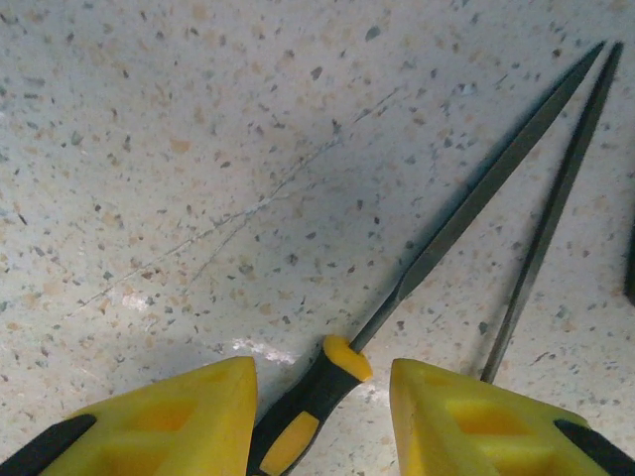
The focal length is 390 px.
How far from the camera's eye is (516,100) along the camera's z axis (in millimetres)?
112

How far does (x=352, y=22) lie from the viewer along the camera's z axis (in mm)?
104

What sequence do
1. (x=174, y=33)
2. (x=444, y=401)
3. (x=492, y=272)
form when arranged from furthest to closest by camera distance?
(x=492, y=272) > (x=174, y=33) > (x=444, y=401)

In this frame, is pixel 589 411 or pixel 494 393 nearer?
pixel 494 393

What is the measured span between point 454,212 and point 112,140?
10.0 centimetres

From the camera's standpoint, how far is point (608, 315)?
0.423 ft

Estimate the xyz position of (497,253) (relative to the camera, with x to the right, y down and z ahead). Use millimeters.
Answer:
(57, 5, 121)

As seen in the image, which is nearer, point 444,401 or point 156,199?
point 444,401

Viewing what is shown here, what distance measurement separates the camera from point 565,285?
125 mm

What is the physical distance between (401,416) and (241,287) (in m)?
0.06

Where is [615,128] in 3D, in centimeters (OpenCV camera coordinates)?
(9.0, -3.3, 11.6)

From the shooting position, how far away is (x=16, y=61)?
3.94 inches

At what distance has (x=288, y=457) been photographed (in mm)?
114

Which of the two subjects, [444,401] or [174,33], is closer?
[444,401]

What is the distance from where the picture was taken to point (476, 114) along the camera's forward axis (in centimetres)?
11.2

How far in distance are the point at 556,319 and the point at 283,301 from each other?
9.1 centimetres

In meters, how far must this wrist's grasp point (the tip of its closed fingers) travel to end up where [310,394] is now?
0.02

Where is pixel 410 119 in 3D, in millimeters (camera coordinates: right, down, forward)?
(27, -34, 111)

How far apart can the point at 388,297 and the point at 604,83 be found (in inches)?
3.51

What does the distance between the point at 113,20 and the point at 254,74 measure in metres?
0.04

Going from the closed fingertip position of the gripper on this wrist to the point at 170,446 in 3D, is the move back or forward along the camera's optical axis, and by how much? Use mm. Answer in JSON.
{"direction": "back", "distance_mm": 37}

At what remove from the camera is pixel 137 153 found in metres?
0.11

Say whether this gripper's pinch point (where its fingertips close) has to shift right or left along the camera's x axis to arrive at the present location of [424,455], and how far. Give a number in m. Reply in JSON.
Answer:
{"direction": "right", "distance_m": 0.017}

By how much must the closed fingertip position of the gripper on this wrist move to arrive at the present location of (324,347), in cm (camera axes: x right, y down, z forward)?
(0.1, -0.1, 2.3)

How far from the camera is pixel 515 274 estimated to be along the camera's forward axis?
4.84 inches

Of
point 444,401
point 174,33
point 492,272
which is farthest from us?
point 492,272

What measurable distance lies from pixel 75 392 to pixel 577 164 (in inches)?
6.69
